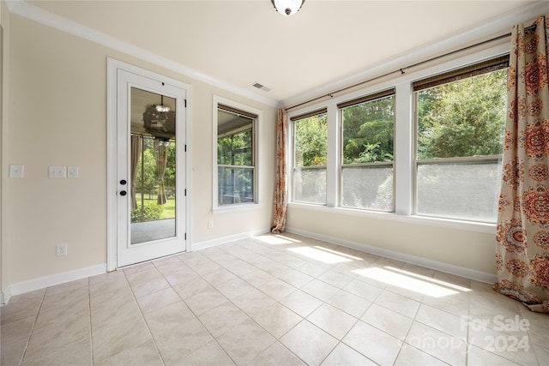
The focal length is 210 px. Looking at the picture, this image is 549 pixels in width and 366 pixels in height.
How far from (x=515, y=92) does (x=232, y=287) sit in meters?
3.46

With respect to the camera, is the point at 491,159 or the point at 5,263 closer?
the point at 5,263

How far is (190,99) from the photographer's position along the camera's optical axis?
324cm

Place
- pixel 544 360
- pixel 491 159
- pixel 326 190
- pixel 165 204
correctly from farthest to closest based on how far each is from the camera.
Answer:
pixel 326 190 > pixel 165 204 > pixel 491 159 > pixel 544 360

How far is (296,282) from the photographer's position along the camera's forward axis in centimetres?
235

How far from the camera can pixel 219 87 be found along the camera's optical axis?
359cm

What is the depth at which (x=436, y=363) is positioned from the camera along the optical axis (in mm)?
1305

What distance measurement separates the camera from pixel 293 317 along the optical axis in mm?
1746

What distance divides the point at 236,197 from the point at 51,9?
316 cm

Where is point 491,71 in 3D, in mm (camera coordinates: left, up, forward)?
(-2408, 1240, 2350)

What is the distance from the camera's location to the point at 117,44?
8.39 ft

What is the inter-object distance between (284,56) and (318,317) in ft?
9.97

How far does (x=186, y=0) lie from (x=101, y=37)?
1271 mm

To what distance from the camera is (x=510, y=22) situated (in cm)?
215

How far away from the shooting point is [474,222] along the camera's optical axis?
2.44 metres

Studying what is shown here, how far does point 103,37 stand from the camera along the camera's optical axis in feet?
8.04

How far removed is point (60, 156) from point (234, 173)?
2317mm

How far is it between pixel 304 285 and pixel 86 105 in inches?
124

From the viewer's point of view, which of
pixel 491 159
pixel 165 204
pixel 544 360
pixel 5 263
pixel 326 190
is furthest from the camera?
pixel 326 190

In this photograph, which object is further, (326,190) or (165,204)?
(326,190)

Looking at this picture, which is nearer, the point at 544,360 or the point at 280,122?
the point at 544,360

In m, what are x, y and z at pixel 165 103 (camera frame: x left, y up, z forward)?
(1.55, 1.14, 3.03)

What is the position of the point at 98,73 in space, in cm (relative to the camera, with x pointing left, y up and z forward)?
(205, 128, 246)
